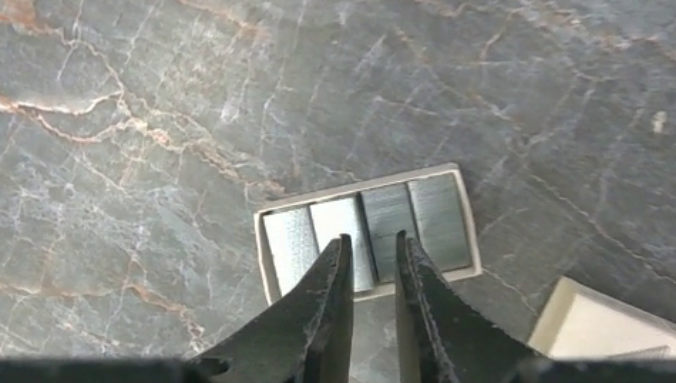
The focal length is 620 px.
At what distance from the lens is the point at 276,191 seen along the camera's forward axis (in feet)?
0.582

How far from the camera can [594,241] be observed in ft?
0.560

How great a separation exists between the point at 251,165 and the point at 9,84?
73 mm

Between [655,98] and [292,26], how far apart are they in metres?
0.102

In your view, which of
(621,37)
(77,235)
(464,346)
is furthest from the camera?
(77,235)

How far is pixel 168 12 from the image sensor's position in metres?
0.173

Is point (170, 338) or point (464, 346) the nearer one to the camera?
point (464, 346)

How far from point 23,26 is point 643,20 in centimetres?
17.2

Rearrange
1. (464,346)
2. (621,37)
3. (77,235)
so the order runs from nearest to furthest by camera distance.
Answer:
(464,346)
(621,37)
(77,235)

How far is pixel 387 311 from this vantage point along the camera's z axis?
0.590 feet

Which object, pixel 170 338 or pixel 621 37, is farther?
pixel 170 338

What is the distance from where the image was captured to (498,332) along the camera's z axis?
8.8 cm

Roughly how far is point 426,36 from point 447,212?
49 millimetres

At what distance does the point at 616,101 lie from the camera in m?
0.164

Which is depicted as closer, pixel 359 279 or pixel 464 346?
pixel 464 346

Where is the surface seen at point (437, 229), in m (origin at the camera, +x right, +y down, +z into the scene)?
(0.028, 0.011, 0.169)

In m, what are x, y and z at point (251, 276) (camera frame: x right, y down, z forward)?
(-0.025, 0.025, 0.182)

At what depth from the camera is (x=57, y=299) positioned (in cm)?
19.0

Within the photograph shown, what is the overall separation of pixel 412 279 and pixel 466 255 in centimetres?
6.2

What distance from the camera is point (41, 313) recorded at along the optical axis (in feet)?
0.627

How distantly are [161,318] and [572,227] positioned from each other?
0.404 ft

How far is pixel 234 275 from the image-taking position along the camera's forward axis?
0.183 metres

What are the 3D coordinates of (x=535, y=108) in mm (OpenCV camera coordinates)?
(55, -23, 166)
